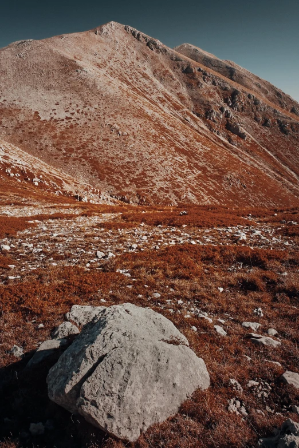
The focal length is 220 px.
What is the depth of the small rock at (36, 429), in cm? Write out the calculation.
Opposite edges: (28, 429), (45, 429)
Physical size ≈ 33.9 cm
Apparent size = 45 - 28 = 17 px
Distance from the camera = focal length × physical size / apparent size = 220 × 33.9 / 17 = 438.7 cm
